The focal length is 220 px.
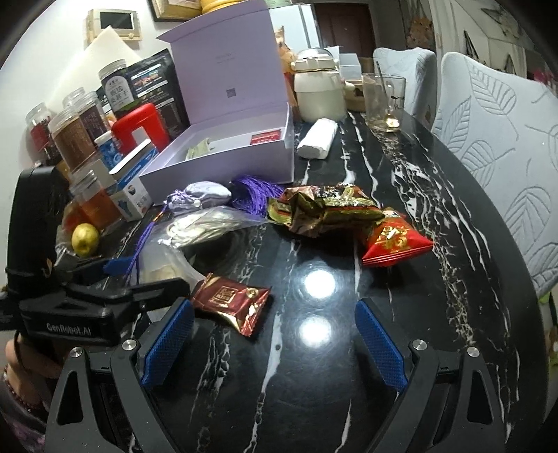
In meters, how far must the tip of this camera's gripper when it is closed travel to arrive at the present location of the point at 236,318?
0.03

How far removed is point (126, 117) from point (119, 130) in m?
0.03

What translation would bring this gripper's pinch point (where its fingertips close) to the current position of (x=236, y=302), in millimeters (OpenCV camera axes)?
(-28, 10, 20)

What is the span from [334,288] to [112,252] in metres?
0.30

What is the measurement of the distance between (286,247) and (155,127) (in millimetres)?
343

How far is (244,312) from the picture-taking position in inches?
5.62

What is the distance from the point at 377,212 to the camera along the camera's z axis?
5.53 inches

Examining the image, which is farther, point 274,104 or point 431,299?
point 274,104

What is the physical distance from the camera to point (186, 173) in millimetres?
256

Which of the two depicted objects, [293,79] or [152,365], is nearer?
[152,365]

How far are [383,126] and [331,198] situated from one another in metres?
0.29

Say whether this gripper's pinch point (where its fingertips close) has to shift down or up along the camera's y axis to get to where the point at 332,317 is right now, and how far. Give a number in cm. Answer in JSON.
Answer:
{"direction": "down", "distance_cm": 1.9}

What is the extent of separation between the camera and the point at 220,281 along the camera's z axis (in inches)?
6.81

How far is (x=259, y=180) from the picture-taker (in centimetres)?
24.7

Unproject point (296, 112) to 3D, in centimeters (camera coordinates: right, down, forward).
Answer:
(4.6, -26.2, 39.3)

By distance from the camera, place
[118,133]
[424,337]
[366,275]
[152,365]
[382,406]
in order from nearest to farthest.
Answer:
[152,365]
[382,406]
[424,337]
[366,275]
[118,133]

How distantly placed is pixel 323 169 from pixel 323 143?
4.8 cm

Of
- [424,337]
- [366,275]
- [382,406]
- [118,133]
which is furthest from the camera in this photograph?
[118,133]

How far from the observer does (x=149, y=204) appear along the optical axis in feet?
0.98

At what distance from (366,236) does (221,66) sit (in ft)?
1.36

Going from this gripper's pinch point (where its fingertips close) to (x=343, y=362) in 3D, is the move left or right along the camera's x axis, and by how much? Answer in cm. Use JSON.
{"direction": "right", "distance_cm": 4.3}

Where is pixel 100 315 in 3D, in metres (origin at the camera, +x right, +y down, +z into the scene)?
(-0.086, 0.039, 0.075)

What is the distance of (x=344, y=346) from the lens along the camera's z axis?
0.404 ft

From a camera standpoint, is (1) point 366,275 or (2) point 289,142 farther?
(2) point 289,142

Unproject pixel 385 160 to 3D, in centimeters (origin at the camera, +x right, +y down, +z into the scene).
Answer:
(15.6, -11.0, 25.9)

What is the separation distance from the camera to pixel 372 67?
68.9 centimetres

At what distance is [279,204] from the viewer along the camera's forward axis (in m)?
0.20
